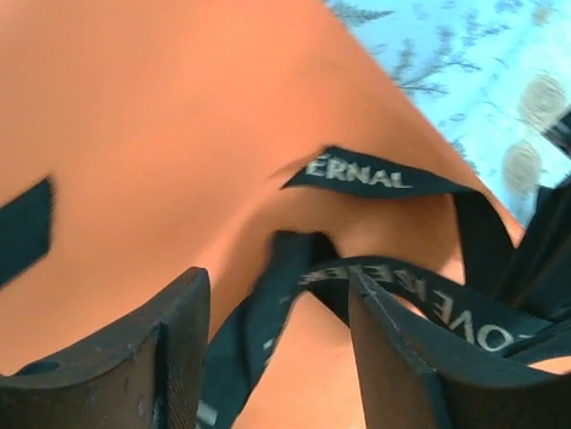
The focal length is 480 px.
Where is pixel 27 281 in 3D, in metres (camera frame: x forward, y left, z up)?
(0.178, 0.099, -0.026)

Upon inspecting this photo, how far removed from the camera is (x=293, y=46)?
0.21m

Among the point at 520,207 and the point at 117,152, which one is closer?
the point at 117,152

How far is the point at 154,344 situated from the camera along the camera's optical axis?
3.46 inches

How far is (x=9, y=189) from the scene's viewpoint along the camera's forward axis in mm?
173

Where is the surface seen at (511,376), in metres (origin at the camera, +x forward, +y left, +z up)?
(0.065, -0.031, -0.022)

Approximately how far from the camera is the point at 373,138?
0.726 ft

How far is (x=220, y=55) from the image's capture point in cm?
20.0

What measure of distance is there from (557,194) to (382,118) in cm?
8.3

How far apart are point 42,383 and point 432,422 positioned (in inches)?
2.04

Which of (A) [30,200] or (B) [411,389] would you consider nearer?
(B) [411,389]

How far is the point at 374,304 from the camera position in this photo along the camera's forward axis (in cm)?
11.0

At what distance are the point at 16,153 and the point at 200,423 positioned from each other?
4.99 inches

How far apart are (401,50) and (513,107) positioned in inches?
3.02

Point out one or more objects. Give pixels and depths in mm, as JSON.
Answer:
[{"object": "ribbon", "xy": [365, 177], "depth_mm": 209}, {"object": "paper", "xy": [121, 110], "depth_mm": 187}]

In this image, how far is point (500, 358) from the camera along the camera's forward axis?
80 millimetres

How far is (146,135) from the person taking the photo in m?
0.19
